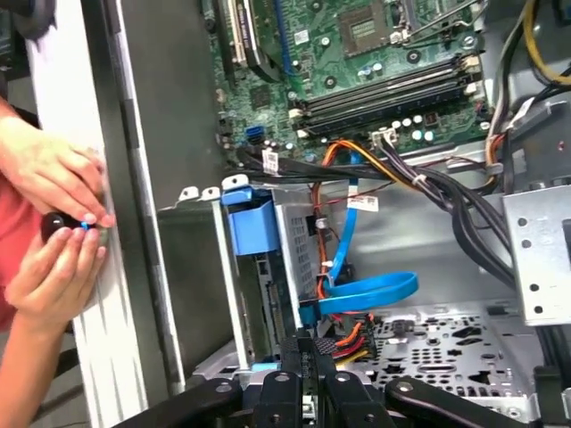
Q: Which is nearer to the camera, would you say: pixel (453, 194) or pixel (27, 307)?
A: Pixel (453, 194), by the look of it.
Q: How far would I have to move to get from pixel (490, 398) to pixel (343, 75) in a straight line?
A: About 27.6 centimeters, straight-line.
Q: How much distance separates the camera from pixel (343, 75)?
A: Approximately 32.9 centimeters.
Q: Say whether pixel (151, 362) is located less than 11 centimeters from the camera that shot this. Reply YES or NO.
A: NO
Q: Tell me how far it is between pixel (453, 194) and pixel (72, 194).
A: 41.6 centimeters
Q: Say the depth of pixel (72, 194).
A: About 42.6 centimeters.
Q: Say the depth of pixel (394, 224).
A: About 33.6 centimeters from the camera.
